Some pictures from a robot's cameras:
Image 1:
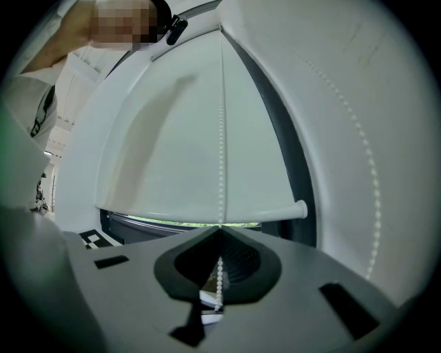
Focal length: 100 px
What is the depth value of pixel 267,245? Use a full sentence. The distance between the lens and pixel 267,245 is 0.063 m.
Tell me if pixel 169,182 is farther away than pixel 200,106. no
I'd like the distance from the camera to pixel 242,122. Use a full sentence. The camera is separated from pixel 242,122 by 0.170 m.
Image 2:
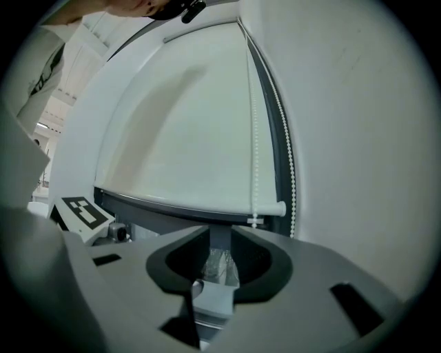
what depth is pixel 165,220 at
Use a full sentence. In this image, the depth of pixel 165,220 is roughly 0.253 m.
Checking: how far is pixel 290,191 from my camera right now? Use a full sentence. The distance between the lens and pixel 290,191 is 0.155 m.
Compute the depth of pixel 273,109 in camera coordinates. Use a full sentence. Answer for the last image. The camera is separated from pixel 273,109 by 0.188 m.
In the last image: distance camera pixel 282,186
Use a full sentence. The camera is separated from pixel 282,186 by 0.160 m.
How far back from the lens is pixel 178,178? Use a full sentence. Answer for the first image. From where the picture was taken, pixel 178,178 is about 0.158 m away.
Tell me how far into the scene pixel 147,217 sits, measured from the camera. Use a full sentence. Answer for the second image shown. Pixel 147,217 is at a depth of 0.269 m.
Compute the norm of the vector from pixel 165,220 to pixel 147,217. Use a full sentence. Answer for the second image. The direct distance between pixel 165,220 and pixel 147,217 works out to 0.073 m.
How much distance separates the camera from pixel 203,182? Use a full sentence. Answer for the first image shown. In camera coordinates, pixel 203,182 has a depth of 0.152 m.
